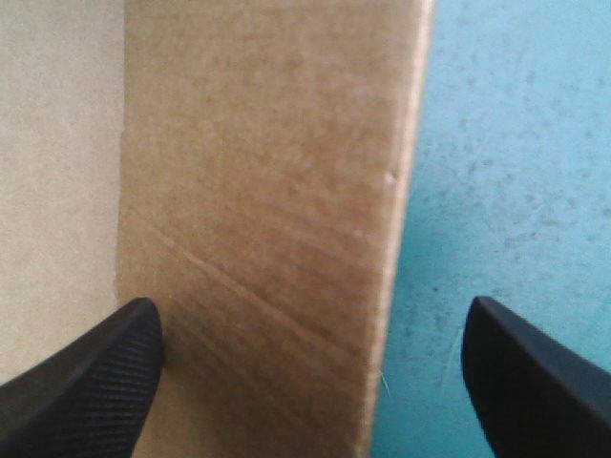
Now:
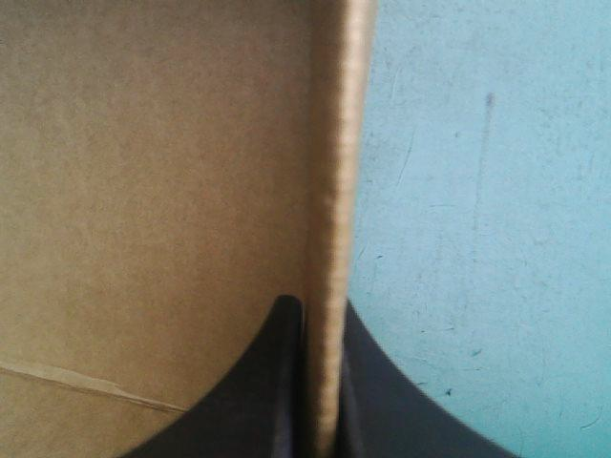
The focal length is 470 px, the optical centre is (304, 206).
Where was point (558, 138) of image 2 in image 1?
out of view
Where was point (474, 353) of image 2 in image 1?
out of view
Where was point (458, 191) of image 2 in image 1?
out of view
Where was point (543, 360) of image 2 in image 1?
out of view
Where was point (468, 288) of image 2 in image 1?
out of view
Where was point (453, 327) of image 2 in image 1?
out of view
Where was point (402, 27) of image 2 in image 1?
[475, 249]
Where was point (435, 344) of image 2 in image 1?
out of view
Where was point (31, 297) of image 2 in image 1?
out of view
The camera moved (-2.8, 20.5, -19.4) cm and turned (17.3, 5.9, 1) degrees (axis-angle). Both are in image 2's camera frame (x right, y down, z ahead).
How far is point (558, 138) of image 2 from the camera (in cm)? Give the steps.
In image 1: out of view, so can't triangulate
Estimated depth ≈ 34.8 cm
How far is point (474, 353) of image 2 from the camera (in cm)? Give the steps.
In image 1: out of view, so can't triangulate
Estimated depth ≈ 32.4 cm
